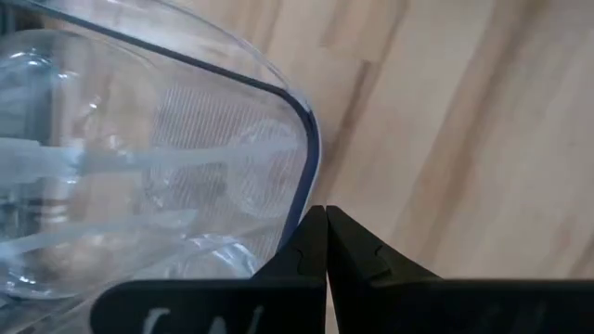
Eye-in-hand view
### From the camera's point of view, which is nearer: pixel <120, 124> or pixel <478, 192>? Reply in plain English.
For pixel <120, 124> versus pixel <478, 192>, closer to the camera is pixel <478, 192>.

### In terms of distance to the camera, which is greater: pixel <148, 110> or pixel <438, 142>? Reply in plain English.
Between pixel <148, 110> and pixel <438, 142>, the object deeper in the scene is pixel <148, 110>.

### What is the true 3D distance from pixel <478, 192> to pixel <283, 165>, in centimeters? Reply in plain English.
The real-world distance between pixel <478, 192> and pixel <283, 165> is approximately 11.5 centimetres.

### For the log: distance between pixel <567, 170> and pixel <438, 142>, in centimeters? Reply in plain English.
The distance separating pixel <567, 170> and pixel <438, 142> is roughly 6.5 centimetres.

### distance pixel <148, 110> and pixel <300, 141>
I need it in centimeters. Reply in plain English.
Pixel <300, 141> lies at a distance from pixel <148, 110> of about 11.1 centimetres.

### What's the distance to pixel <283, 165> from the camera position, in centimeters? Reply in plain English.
Looking through the camera, pixel <283, 165> is about 19.3 centimetres away.

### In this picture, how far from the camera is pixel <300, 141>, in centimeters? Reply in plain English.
In camera coordinates, pixel <300, 141> has a depth of 18.9 centimetres.

